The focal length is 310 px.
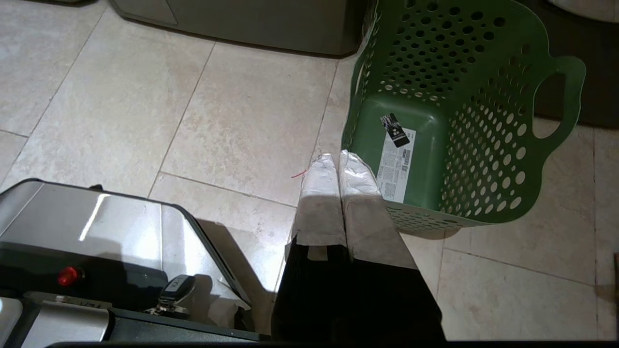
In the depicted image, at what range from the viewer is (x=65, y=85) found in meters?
0.813

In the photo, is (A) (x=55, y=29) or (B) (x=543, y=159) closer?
(B) (x=543, y=159)

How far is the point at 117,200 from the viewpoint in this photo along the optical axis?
0.457 meters

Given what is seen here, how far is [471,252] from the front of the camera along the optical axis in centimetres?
70.2

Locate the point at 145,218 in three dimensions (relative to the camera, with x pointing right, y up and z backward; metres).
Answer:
(-0.240, -0.063, -0.451)

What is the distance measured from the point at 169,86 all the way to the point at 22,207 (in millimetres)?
463

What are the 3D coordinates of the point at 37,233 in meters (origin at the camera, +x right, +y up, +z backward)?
(-0.390, -0.084, -0.442)

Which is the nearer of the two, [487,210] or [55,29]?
[487,210]

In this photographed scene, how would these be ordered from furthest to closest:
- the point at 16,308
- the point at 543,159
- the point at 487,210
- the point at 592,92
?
1. the point at 592,92
2. the point at 487,210
3. the point at 543,159
4. the point at 16,308

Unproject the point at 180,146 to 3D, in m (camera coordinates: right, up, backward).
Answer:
(-0.321, 0.069, -0.766)

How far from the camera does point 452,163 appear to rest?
709mm

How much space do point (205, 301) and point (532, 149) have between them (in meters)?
0.512

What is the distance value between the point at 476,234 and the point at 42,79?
3.794 feet

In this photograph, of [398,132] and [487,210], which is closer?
[487,210]

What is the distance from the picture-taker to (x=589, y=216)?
727 mm

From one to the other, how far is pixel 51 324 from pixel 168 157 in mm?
571

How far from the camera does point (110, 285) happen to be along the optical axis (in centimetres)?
43.0

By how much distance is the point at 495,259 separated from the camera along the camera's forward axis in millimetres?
698

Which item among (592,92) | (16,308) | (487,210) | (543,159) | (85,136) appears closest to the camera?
(16,308)

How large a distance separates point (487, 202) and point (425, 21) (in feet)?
1.142

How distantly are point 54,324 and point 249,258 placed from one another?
0.470 m

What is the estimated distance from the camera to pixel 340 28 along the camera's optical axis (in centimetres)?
73.4

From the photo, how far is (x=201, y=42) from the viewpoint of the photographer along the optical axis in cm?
86.2
